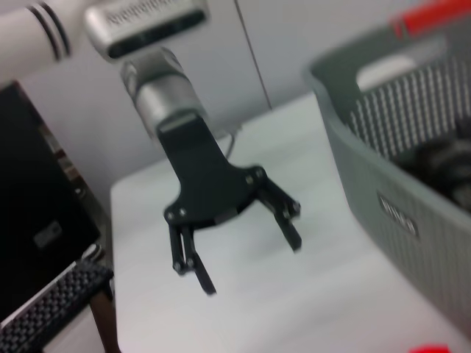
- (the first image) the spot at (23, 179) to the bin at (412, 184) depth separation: 42 centimetres
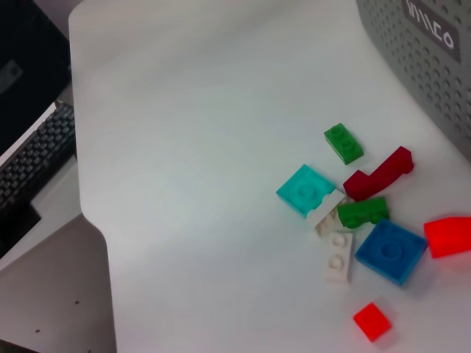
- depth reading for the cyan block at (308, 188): 33 centimetres
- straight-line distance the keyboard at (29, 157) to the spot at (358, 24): 67 centimetres
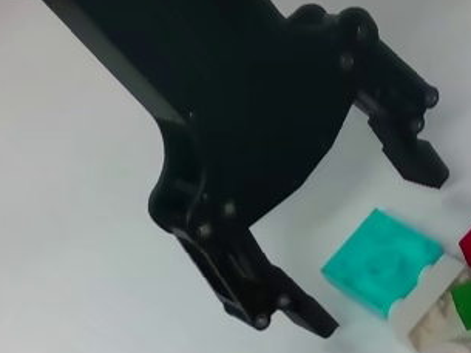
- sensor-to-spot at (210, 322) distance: 36 centimetres
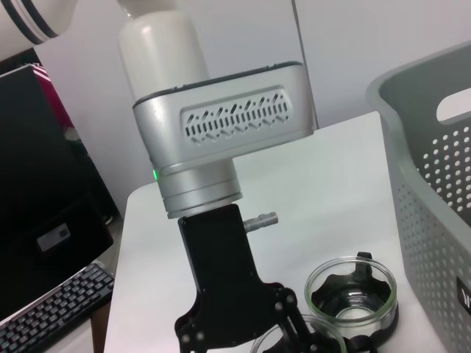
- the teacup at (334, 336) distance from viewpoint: 35 centimetres
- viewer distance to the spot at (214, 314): 29 centimetres
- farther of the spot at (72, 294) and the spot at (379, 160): the spot at (72, 294)
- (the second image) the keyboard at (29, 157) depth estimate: 84 centimetres
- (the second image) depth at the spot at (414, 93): 33 centimetres
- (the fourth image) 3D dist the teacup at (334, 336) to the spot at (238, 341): 9 centimetres
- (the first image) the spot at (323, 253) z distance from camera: 50 centimetres
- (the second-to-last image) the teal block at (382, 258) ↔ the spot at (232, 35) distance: 12 centimetres
